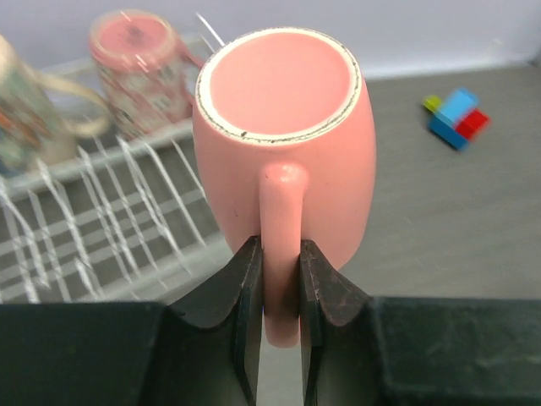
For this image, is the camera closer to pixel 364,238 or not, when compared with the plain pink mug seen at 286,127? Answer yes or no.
no
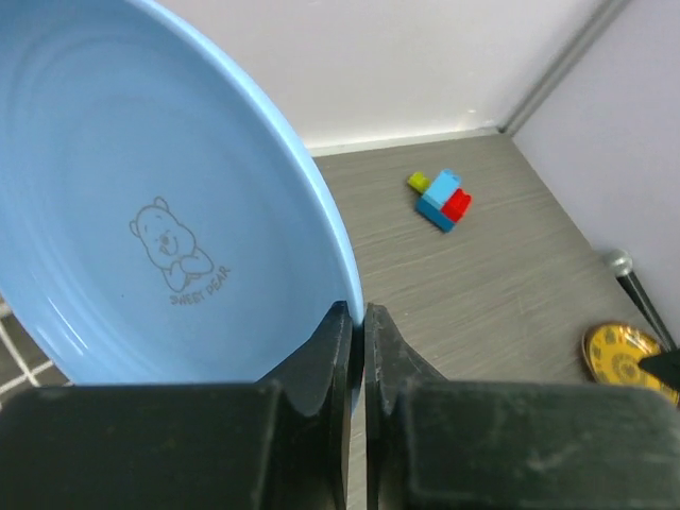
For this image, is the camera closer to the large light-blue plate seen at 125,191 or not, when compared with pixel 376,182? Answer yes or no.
yes
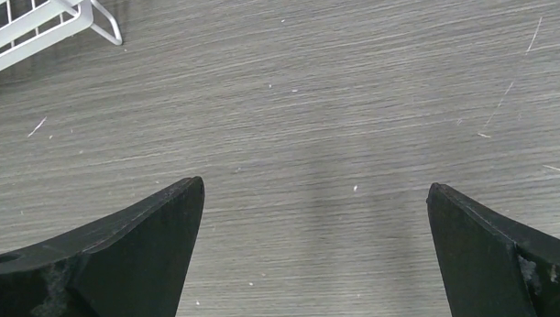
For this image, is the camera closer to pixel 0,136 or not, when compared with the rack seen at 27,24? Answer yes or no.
no
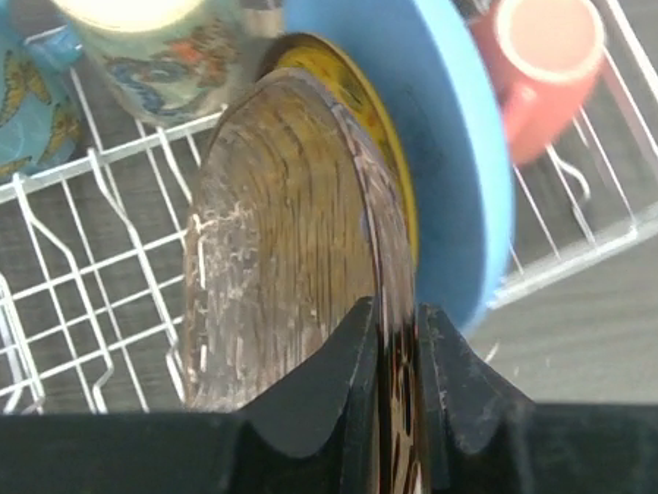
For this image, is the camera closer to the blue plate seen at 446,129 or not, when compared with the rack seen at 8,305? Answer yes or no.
yes
